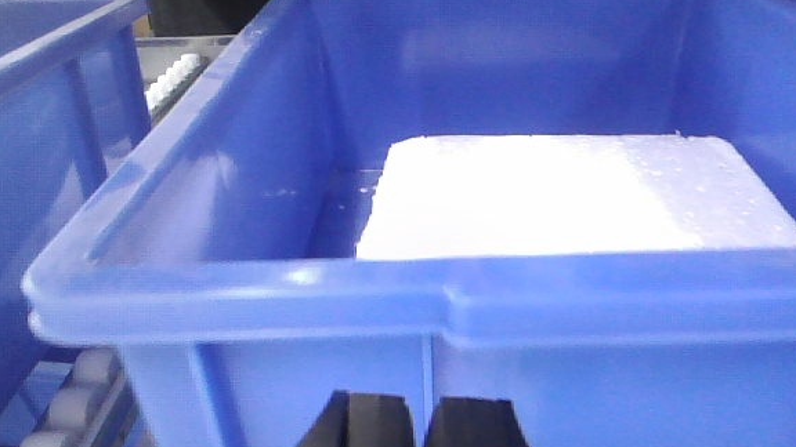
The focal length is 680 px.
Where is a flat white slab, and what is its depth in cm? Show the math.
Location: (583, 199)
Edge pixels: (371, 199), (766, 187)
Size in the image = sqrt((766 - 371)**2 + (199 - 187)**2) = 395 px
Real size ~ 23.5 cm
Depth = focal length * real size / size in the image = 680 * 23.5 / 395 = 40.5 cm
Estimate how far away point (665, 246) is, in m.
0.359
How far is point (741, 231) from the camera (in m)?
0.365
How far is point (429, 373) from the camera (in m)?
0.194
